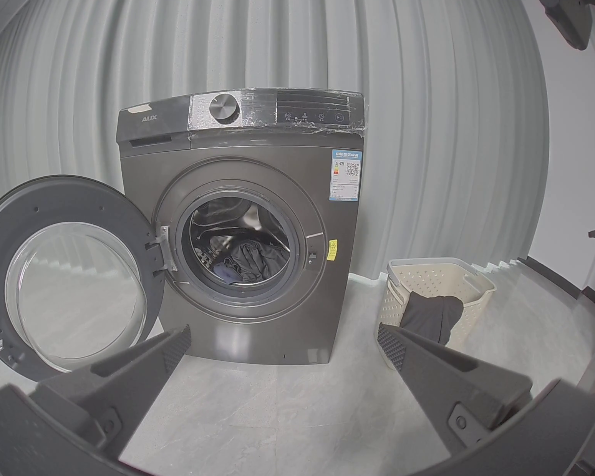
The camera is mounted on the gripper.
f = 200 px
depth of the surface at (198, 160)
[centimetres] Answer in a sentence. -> The image puts the surface at (198, 160) at a depth of 38.5 centimeters.
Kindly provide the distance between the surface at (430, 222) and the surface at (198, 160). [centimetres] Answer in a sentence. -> The surface at (430, 222) and the surface at (198, 160) sit about 124.9 centimeters from each other.
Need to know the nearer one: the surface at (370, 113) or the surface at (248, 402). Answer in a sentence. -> From the camera's viewpoint, the closer of the surface at (370, 113) and the surface at (248, 402) is the surface at (248, 402).
